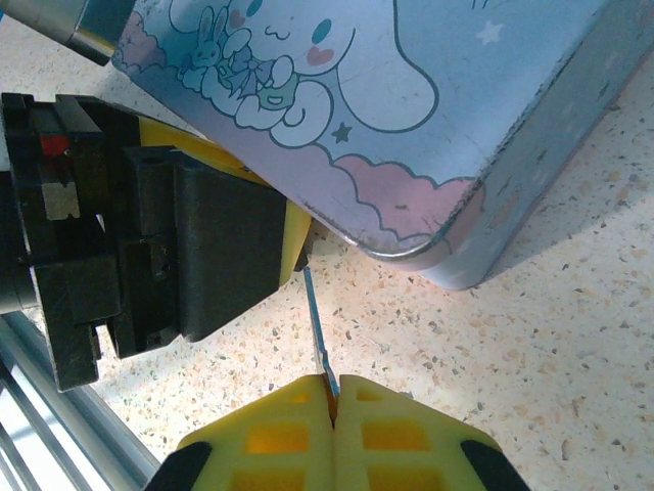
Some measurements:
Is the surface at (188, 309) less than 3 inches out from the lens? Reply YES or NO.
NO.

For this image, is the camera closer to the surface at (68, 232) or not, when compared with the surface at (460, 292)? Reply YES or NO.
YES.

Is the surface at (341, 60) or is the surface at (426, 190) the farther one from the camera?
Of the surface at (341, 60) and the surface at (426, 190), the one sitting further away is the surface at (341, 60).

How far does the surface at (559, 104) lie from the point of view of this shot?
The camera is separated from the surface at (559, 104) by 3.7 inches.

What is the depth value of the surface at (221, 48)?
From where the picture was taken, the surface at (221, 48) is about 5.5 inches away.

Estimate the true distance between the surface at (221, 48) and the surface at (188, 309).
A straight line from the surface at (221, 48) to the surface at (188, 309) would be 3.5 inches long.

